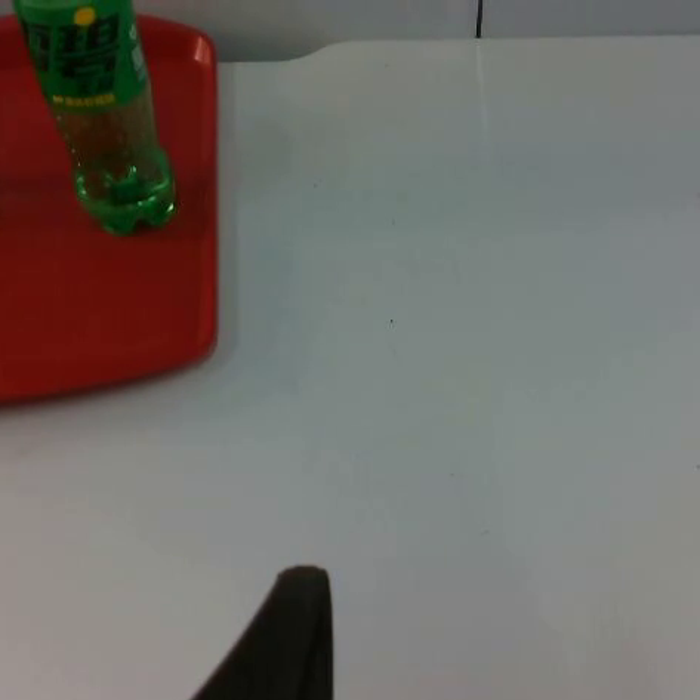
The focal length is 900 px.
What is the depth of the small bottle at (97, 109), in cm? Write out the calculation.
Real size ≈ 5.5 cm
Opposite edges: (57, 121), (151, 95)
Apparent size = √((151 − 57)² + (121 − 95)²) = 98 px
Depth = focal length × real size ÷ apparent size = 900 × 5.5 ÷ 98 = 50.5 cm
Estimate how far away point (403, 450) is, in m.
0.469
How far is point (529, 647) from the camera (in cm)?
40.0
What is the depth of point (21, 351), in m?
0.515
